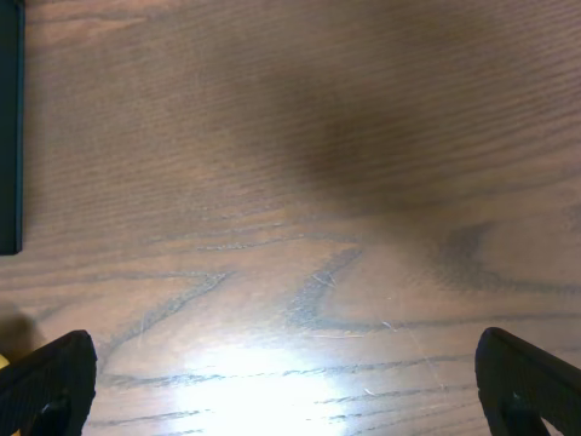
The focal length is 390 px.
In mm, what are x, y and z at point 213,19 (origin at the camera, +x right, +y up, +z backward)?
(-52, 133, -261)

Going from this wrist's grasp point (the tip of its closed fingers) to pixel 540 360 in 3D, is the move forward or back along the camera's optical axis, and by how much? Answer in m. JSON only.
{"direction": "back", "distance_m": 0.020}

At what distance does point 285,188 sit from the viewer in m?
0.247

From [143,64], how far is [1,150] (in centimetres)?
10.6

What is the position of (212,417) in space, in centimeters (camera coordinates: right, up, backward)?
(-4.8, -12.2, -23.9)

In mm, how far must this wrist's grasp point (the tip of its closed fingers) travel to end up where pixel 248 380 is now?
160

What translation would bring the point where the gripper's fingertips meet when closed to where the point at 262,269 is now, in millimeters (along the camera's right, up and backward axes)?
(-15, 3, -149)

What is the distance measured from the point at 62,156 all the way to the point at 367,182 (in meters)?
0.205

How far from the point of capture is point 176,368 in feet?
0.799

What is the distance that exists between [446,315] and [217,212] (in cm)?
15.2

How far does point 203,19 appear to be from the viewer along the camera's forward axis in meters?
0.262

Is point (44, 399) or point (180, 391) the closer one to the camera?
point (44, 399)

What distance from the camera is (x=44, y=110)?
266mm

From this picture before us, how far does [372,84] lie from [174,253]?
0.541 feet

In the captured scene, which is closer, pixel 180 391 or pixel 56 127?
pixel 180 391

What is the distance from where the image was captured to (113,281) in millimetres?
251

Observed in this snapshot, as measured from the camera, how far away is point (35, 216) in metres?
0.260

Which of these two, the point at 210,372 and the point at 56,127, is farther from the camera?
the point at 56,127

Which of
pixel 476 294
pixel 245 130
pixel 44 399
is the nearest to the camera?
pixel 44 399

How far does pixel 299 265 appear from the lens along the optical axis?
9.54 inches

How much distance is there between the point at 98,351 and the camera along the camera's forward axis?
0.248m

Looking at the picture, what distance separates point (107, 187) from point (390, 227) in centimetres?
18.5

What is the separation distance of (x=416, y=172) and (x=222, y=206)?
0.123 meters

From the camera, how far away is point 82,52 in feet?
0.878

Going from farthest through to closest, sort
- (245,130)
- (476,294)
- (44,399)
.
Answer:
(245,130) > (476,294) > (44,399)

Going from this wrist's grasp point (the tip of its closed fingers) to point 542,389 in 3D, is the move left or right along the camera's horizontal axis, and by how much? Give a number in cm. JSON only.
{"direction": "right", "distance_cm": 4.8}

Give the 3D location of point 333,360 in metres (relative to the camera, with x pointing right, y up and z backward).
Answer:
(0.026, -0.085, -0.236)
